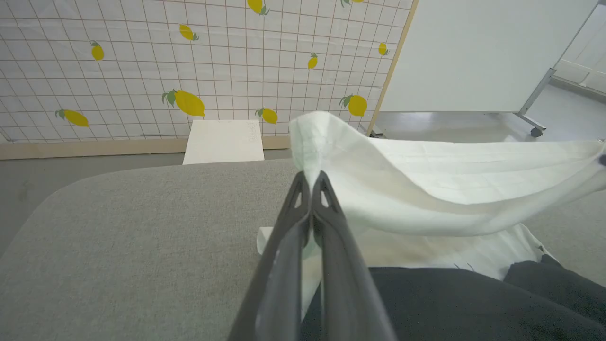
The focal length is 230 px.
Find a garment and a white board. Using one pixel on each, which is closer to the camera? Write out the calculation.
Garment: pixel (447, 303), depth ≈ 20.7 cm
White board: pixel (224, 141), depth ≈ 71.4 cm
Depths: 20.7 < 71.4
Answer: garment
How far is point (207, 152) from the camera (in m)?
0.666
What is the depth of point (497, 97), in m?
1.273
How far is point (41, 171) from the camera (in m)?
0.712
